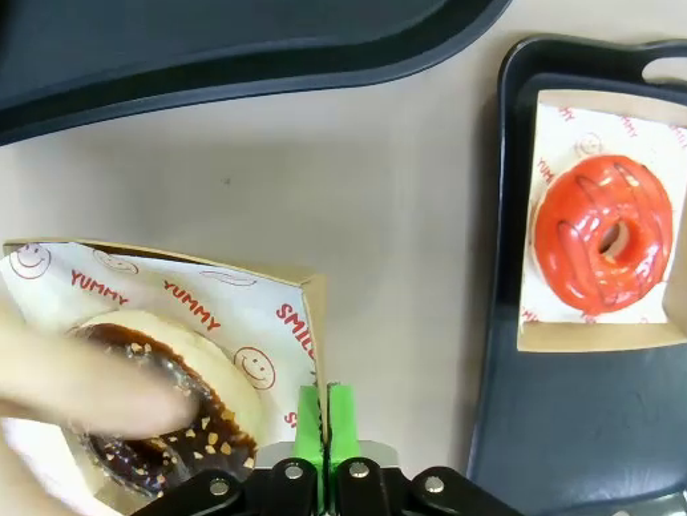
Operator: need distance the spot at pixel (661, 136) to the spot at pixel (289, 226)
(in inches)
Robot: 9.2 in.
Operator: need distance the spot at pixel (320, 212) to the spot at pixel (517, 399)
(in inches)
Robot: 7.3 in.
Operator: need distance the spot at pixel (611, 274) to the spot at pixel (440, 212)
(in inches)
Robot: 4.2 in.
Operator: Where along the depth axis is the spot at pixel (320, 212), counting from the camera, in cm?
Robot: 27.6 cm.
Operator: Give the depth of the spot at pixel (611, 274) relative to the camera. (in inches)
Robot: 9.6 in.
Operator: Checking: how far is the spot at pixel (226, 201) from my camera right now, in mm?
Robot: 273 mm.
